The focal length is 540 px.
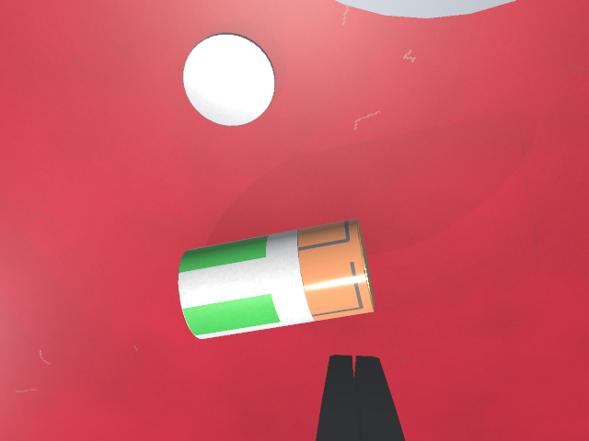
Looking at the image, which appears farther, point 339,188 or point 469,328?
point 469,328

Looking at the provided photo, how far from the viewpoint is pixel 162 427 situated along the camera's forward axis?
206 millimetres

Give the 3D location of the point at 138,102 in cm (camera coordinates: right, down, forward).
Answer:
(-4.1, -3.1, 14.3)

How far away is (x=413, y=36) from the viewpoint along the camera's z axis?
0.13m

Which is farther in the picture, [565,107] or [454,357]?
[454,357]

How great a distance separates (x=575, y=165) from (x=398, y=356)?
8.2 centimetres

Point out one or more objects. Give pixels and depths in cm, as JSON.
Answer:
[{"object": "battery", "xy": [276, 280], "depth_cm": 14.0}, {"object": "coin", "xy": [229, 79], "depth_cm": 13.6}]

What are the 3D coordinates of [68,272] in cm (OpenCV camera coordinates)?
(-7.1, 1.6, 17.1)

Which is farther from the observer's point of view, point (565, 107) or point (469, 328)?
point (469, 328)

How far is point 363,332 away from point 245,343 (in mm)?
40

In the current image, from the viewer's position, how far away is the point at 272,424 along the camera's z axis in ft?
0.66

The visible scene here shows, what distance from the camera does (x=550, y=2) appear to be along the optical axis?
0.415 ft

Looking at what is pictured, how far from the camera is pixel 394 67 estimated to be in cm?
13.5

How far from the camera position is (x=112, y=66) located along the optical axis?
138 millimetres

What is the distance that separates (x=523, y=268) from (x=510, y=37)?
0.228ft

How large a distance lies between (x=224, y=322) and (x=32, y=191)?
0.07m

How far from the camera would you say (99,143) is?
14.9cm

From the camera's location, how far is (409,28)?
0.13 m
